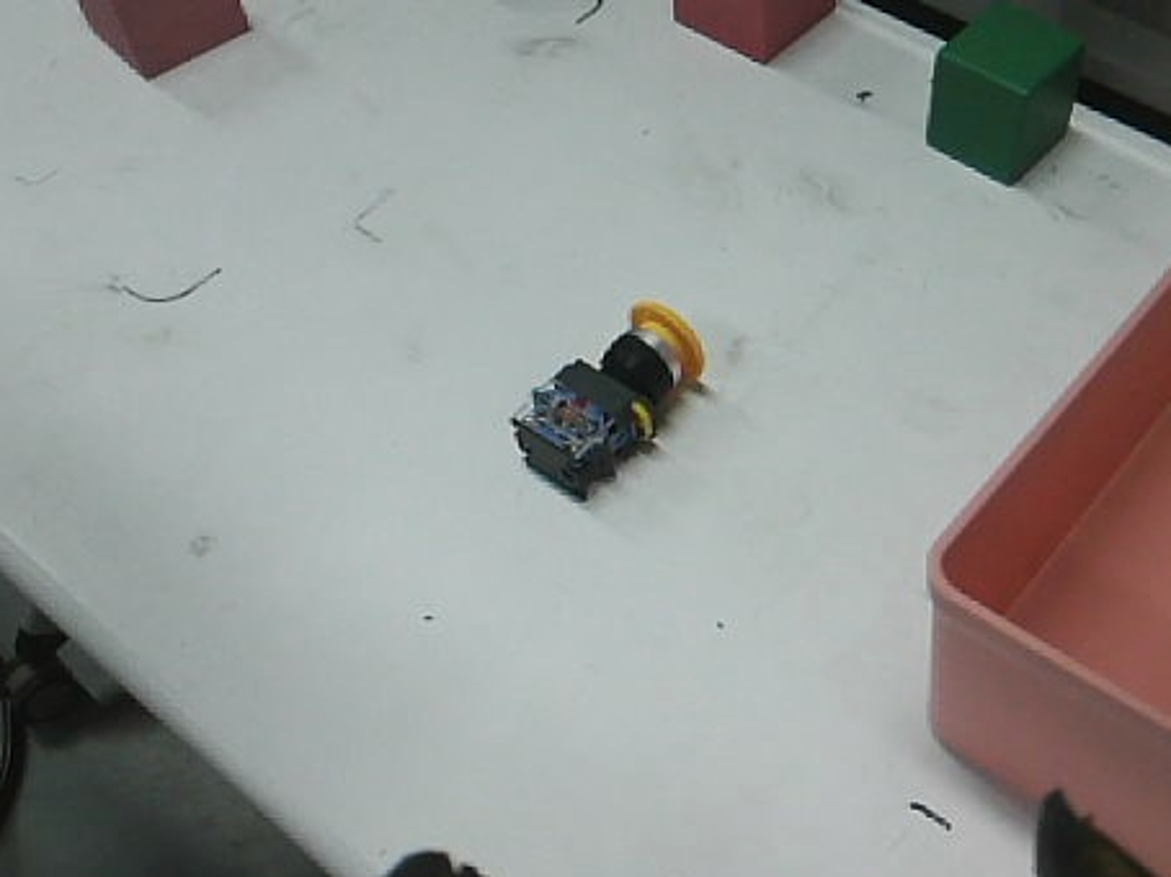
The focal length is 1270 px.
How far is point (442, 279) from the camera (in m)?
0.55
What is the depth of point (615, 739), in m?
0.44
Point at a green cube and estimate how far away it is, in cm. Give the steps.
Position in the image: (1004, 78)
Edge pixels: (936, 57), (1065, 121)
Size in the image = sqrt((1065 - 936)^2 + (121 - 57)^2) = 144 px
Physical size: about 6.6 cm
Distance from the camera = focal length * physical size / size in the image = 1270 * 6.6 / 144 = 58.2 cm
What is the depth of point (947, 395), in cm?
51.5
